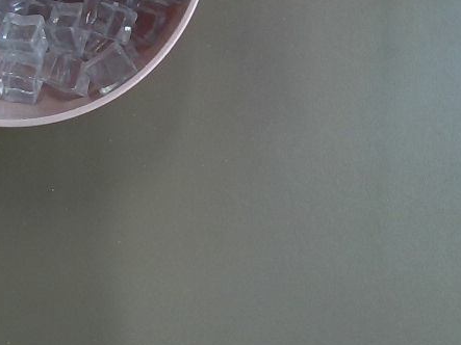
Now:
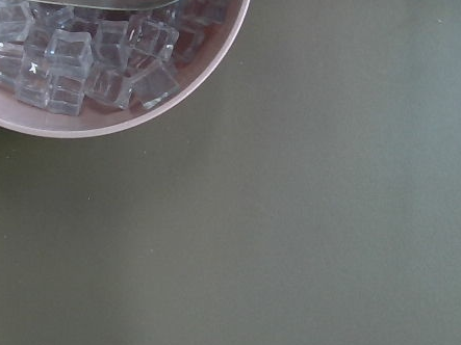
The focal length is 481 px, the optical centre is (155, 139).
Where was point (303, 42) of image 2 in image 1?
[273, 22]
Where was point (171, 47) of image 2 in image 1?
[129, 29]
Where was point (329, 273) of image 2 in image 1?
[303, 261]
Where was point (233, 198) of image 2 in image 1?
[203, 187]
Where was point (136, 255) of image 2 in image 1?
[104, 247]
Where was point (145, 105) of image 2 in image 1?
[103, 90]
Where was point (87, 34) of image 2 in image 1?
[40, 17]
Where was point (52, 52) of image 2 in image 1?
[4, 37]
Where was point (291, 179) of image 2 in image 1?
[263, 165]
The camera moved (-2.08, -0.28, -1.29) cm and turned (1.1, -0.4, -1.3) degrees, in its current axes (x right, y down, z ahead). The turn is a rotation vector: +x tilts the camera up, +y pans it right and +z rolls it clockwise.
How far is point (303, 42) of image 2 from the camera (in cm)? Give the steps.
Same point in image 1: (273, 22)
Lens distortion: small
With the camera's turn undone = (273, 22) rotated by (-1.1, 0.4, 1.3) degrees = (279, 34)
Disparity in x = 279 − 303 = -24 px
Pixels from centre = 279 − 155 = 124 px
Depth = (focal length × move right − pixels from centre × move ahead) / disparity = (481 × (-2.08) − 124 × (-1.29)) / (-24) = (-1000.48 − (-159.96)) / (-24) = -840.52 / (-24) = 35.0 cm
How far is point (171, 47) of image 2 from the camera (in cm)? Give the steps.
Same point in image 1: (129, 29)
Lens distortion: small
With the camera's turn undone = (129, 29) rotated by (-1.1, 0.4, 1.3) degrees = (135, 38)
Disparity in x = 135 − 171 = -36 px
Pixels from centre = 135 − 155 = -20 px
Depth = (focal length × move right − pixels from centre × move ahead) / disparity = (481 × (-2.08) − (-20) × (-1.29)) / (-36) = (-1000.48 − 25.8) / (-36) = -1026.28 / (-36) = 28.5 cm
